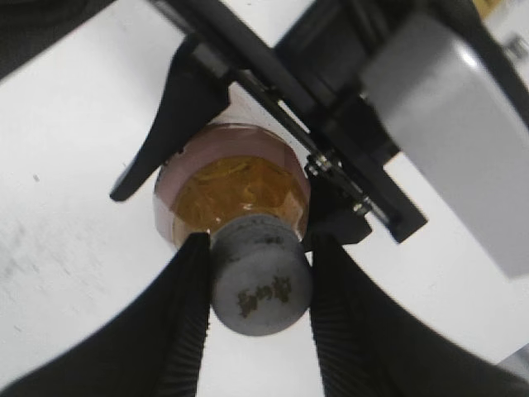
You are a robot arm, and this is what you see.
Input: In 3D, how far are the fingertips from the cap at pixel (260, 285), in inches? Just the number.
Output: 0.6
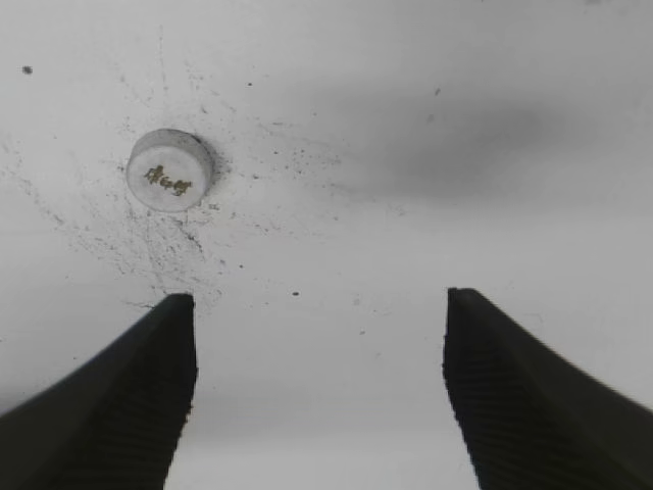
Input: In 3D, how far are the fingertips from the cap at pixel (170, 174), in inches? Just the number.
Output: 3.5
